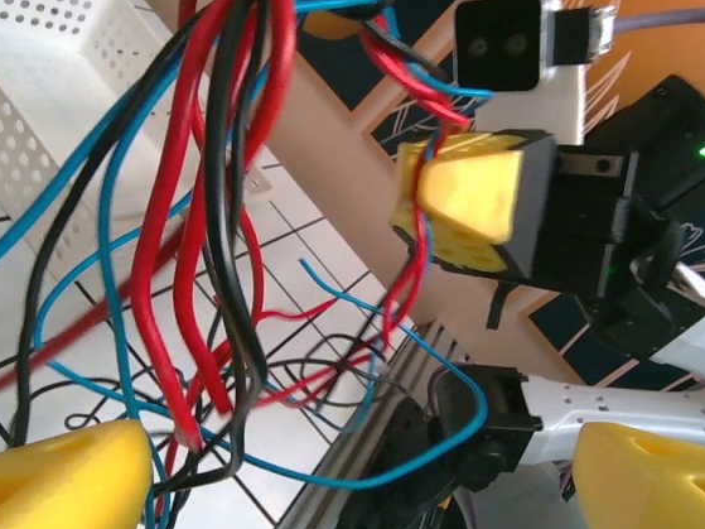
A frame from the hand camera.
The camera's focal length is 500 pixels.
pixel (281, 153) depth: 78.3 centimetres
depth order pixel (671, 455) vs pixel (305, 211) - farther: Pixel (305, 211)
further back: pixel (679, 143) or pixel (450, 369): Pixel (450, 369)
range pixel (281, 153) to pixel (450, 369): 47.2 centimetres
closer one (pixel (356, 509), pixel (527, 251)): Pixel (527, 251)
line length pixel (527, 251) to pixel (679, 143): 12.8 centimetres
